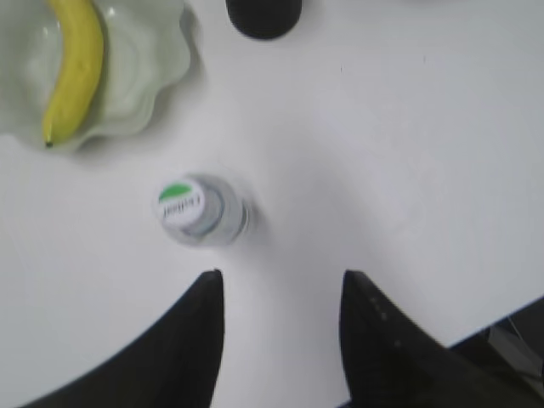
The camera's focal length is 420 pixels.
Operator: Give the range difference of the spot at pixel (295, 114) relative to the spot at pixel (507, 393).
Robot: With the spot at pixel (507, 393) set to zero depth, the spot at pixel (295, 114) sits at 35.7 centimetres.
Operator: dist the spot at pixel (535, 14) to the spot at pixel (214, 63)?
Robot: The direct distance between the spot at pixel (535, 14) and the spot at pixel (214, 63) works out to 33.5 centimetres.
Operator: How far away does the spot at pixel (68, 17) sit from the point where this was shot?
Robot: The spot at pixel (68, 17) has a depth from the camera of 39.4 centimetres.
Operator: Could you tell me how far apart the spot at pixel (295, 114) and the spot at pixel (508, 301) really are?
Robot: A straight line from the spot at pixel (295, 114) to the spot at pixel (508, 301) would be 27.1 centimetres long.
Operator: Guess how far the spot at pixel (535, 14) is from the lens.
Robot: The spot at pixel (535, 14) has a depth from the camera of 43.4 centimetres.
